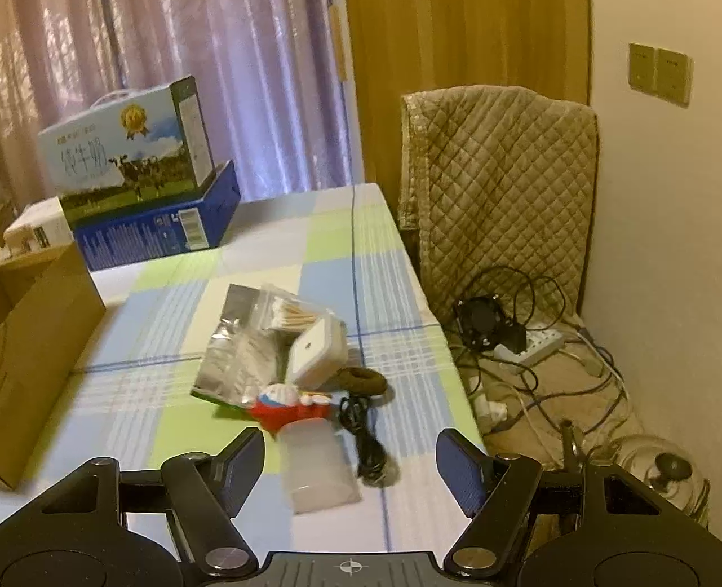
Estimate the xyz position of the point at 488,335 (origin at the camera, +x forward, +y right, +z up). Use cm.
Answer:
(88.3, 27.5, -8.6)

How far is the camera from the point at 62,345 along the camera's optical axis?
460 mm

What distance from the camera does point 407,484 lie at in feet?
1.057

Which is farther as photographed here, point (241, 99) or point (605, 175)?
point (241, 99)

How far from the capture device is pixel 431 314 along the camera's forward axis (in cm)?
50.4

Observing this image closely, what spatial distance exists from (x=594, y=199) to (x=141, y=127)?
0.893 meters

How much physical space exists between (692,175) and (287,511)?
708 millimetres

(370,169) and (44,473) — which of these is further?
(370,169)

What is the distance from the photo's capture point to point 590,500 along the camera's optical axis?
6.5 centimetres

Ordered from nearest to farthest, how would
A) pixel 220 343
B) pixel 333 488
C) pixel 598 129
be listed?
pixel 333 488, pixel 220 343, pixel 598 129

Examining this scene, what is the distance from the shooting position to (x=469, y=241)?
0.863 meters

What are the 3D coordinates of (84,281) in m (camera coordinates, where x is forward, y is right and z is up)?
(0.527, -0.404, 0.027)

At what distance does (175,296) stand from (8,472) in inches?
13.89

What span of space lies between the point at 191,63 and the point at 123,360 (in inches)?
53.91

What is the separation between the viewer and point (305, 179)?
1.653 metres

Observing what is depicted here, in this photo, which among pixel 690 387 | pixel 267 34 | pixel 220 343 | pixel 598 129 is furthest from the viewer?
pixel 267 34

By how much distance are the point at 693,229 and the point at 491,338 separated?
489 mm

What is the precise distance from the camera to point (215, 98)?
4.790ft

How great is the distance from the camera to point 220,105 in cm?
147.6

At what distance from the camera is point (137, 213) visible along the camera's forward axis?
64.7cm

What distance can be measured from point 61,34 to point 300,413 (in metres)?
1.855

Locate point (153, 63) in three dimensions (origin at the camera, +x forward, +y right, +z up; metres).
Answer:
(1.341, -0.796, 0.927)

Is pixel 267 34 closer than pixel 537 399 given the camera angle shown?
No
